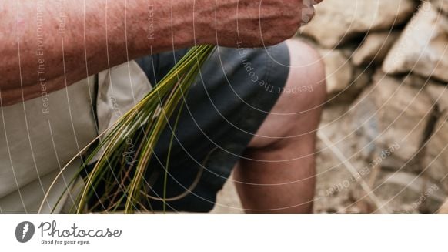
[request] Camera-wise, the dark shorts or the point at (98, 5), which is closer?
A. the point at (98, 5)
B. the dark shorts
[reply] A.
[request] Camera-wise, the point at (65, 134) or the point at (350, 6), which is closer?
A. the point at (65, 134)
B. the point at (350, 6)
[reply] A.
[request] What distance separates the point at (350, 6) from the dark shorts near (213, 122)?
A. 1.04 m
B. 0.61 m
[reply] B.
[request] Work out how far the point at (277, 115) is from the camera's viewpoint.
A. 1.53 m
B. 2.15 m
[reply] A.
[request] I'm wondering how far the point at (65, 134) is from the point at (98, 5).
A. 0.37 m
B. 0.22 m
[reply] B.
